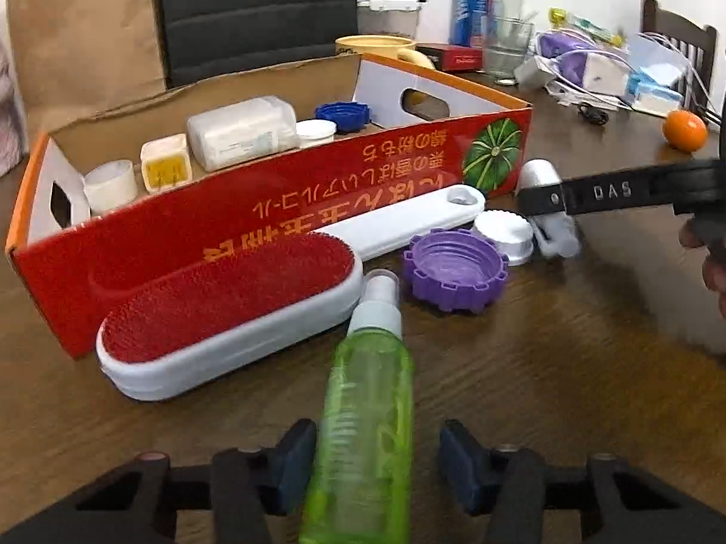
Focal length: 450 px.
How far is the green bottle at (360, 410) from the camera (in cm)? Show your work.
Physical size ≈ 2.9 cm
Edge pixels: (323, 409), (413, 413)
Size in pixels = √((413 - 323)² + (413 - 409)²) = 90 px
Distance = focal length · physical size / size in pixels = 450 · 2.9 / 90 = 14.5 cm
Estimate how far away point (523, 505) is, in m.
0.076
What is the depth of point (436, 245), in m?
0.236
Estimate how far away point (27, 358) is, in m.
0.193
